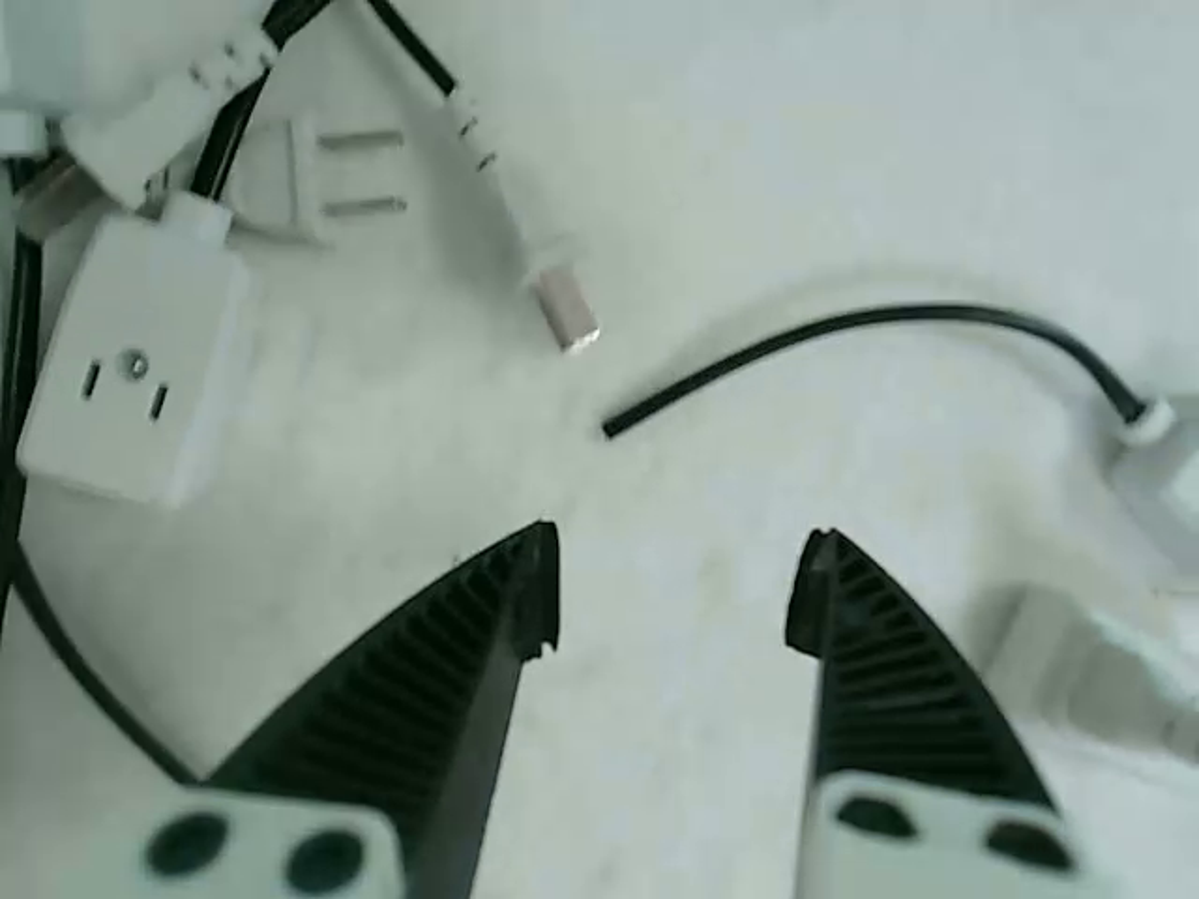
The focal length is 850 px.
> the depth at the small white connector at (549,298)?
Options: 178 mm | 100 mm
178 mm
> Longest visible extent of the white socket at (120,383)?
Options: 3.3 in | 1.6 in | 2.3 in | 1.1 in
2.3 in
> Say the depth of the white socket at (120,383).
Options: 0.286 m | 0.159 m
0.159 m
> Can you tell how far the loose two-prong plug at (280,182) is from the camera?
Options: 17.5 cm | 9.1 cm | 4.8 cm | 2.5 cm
17.5 cm
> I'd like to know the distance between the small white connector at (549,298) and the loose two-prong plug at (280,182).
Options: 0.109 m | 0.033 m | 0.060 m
0.060 m
